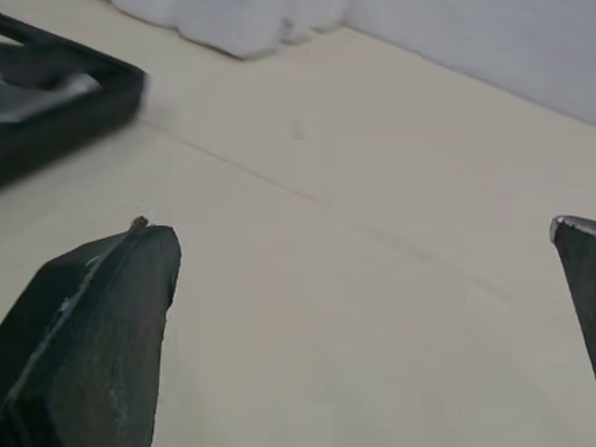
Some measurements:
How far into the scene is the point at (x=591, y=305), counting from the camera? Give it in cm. 8.5 centimetres
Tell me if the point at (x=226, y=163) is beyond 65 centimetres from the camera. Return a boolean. false
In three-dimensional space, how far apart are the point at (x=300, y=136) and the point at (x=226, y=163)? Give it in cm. 7.8 centimetres
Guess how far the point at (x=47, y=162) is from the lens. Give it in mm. 291 millimetres
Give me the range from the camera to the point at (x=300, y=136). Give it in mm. 392 millimetres
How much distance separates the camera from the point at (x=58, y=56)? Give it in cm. 34.0 centimetres
